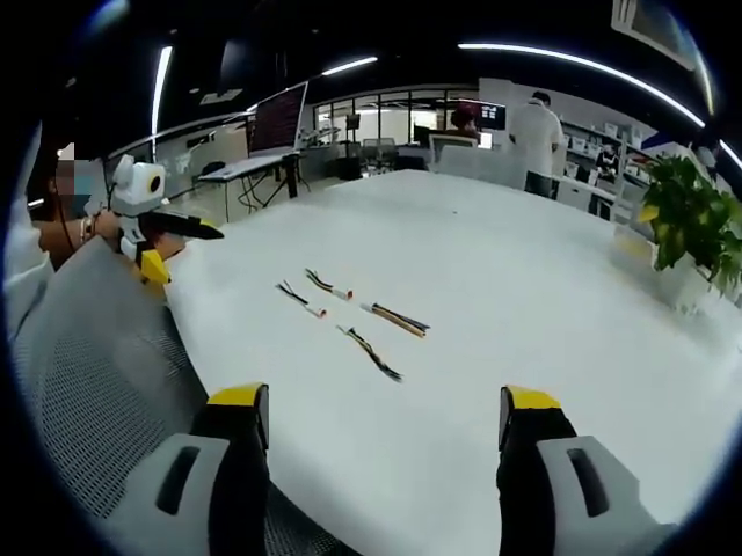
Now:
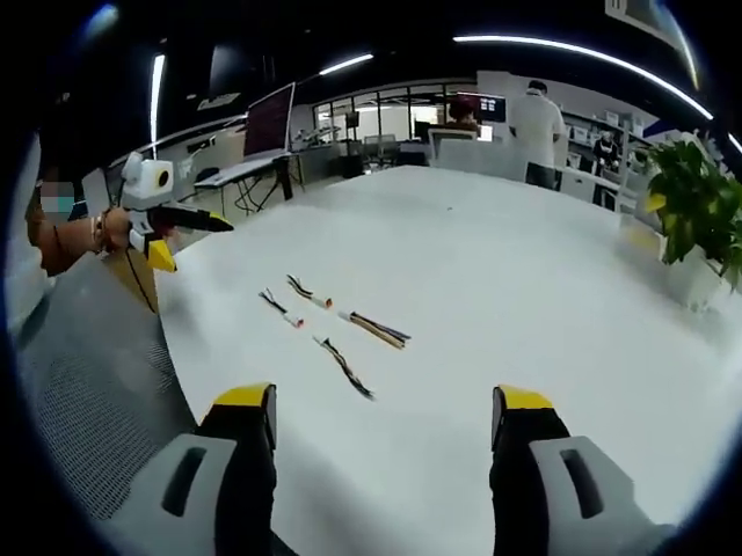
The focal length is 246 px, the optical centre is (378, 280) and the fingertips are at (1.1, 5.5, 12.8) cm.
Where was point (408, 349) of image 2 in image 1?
[428, 337]
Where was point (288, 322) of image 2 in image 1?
[310, 313]
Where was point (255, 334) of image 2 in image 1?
[276, 324]
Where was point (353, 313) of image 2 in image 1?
[374, 305]
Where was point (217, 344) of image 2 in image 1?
[235, 334]
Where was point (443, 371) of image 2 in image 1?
[462, 357]
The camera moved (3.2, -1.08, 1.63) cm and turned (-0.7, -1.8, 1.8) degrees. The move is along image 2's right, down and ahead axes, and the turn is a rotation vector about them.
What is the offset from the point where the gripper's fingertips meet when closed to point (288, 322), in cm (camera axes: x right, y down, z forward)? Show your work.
Match in image 1: (310, 313)
Lens distortion: too large to triangulate
Depth by eye ≈ 25.8 cm
Right of the camera ≈ -10.1 cm
Down from the camera ≈ 4.7 cm
Offset = (right, down, depth) - fingertips = (-10.1, 4.7, 25.8) - (1.1, 5.5, 12.8) = (-11.2, -0.8, 13.0) cm
Between the fingers? no
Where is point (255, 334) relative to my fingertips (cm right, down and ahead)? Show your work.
Match in image 1: (276, 324)
Lens distortion: too large to triangulate
Depth by eye ≈ 24.5 cm
Right of the camera ≈ -13.8 cm
Down from the camera ≈ 6.0 cm
Offset = (right, down, depth) - fingertips = (-13.8, 6.0, 24.5) - (1.1, 5.5, 12.8) = (-14.9, 0.5, 11.7) cm
Between the fingers? no
